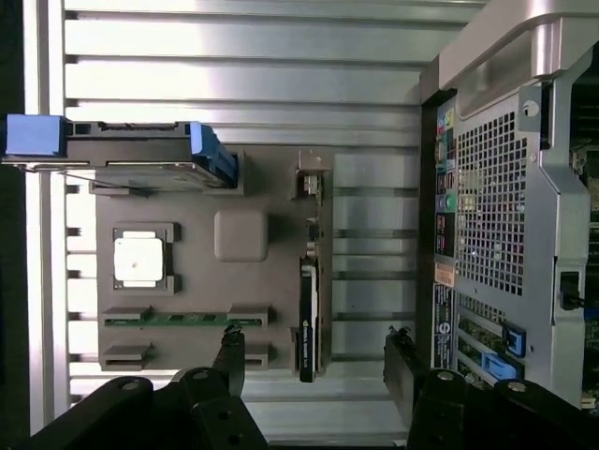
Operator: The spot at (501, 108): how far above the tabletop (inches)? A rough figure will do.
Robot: 5
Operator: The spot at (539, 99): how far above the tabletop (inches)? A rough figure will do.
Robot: 6
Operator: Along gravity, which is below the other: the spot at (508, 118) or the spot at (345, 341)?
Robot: spot at (345, 341)
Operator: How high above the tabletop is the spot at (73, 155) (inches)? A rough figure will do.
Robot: 6
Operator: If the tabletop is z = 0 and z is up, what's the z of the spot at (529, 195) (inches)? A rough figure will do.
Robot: 6
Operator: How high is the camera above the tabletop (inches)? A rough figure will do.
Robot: 14
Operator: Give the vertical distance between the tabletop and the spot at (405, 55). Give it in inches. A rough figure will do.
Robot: 0
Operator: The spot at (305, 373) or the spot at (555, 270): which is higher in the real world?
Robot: spot at (555, 270)
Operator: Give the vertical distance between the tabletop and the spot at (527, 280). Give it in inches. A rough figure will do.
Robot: 6
